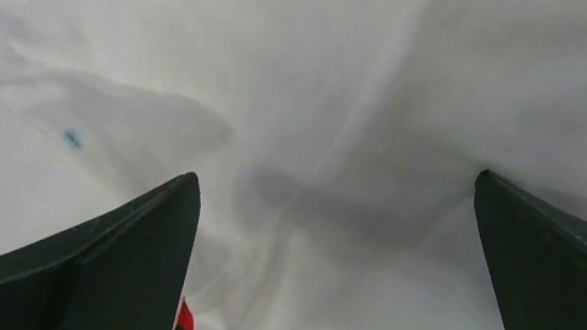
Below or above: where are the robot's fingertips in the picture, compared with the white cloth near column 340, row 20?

Below.

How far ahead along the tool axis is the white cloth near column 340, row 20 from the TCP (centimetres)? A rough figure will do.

5 cm.

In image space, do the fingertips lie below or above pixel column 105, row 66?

Below.

